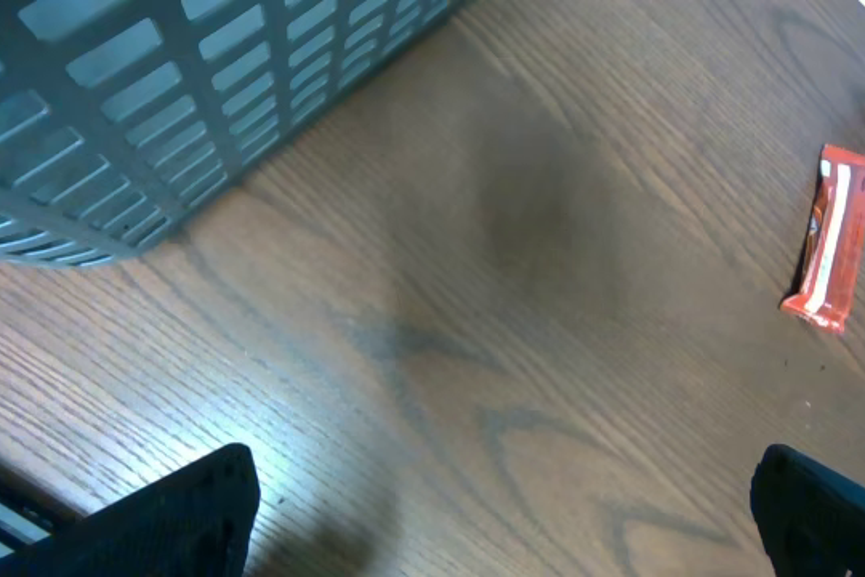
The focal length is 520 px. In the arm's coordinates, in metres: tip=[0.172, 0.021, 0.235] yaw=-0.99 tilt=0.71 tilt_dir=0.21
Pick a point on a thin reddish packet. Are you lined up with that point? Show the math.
Thin reddish packet: at (820, 303)
Where the gripper would land, going straight down: (381, 415)
Offset right in the picture: about 0.354 m
Offset up in the picture: about 0.089 m
Picture right, in the arm's axes = (cos(yaw), sin(yaw)) = (cos(-0.99), sin(-0.99)) = (0.549, -0.836)
Picture up, in the arm's axes = (-sin(yaw), cos(yaw)) = (0.836, 0.549)
Move = offset right * picture right + offset up * picture up = 0.354 * (0.549, -0.836) + 0.089 * (0.836, 0.549) = (0.269, -0.247) m
Goal = tip + move = (0.172, 0.021) + (0.269, -0.247) = (0.441, -0.226) m
Distance to move = sqrt(0.269^2 + (-0.247)^2) = 0.365 m
Lined up (within 0.02 m)? 0.365 >= 0.02, so no
